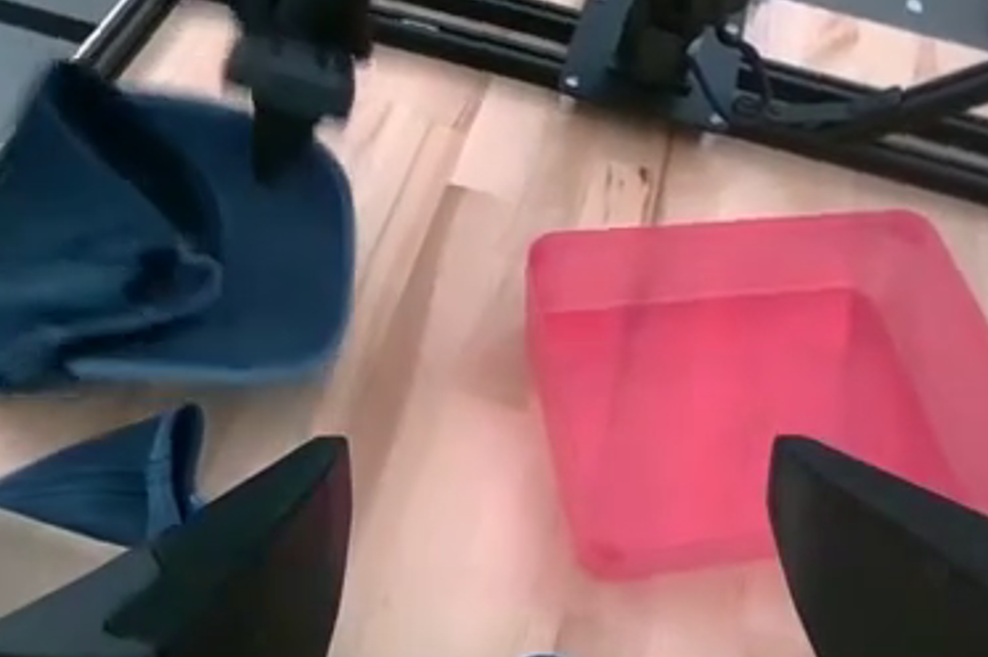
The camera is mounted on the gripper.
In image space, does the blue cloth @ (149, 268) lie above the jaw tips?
yes
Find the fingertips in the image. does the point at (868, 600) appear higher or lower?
lower
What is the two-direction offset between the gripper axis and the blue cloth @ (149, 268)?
left: 21 centimeters, down: 8 centimeters
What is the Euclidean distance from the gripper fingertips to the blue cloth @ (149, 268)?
43 centimeters
